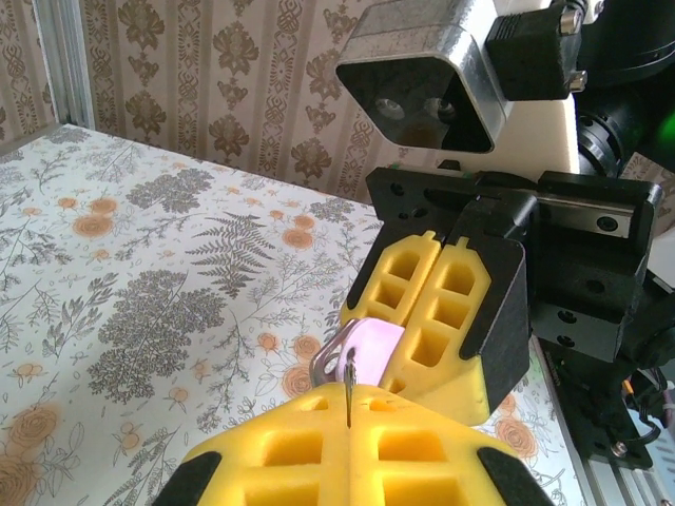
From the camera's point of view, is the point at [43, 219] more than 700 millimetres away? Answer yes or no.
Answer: No
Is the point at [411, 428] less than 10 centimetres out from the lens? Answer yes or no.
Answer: Yes
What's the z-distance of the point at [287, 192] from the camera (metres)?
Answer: 0.623 metres
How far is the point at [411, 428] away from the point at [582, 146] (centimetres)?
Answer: 14.4 centimetres
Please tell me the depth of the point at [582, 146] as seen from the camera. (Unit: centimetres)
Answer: 16.2 centimetres
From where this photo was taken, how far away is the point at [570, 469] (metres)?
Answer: 0.365 metres
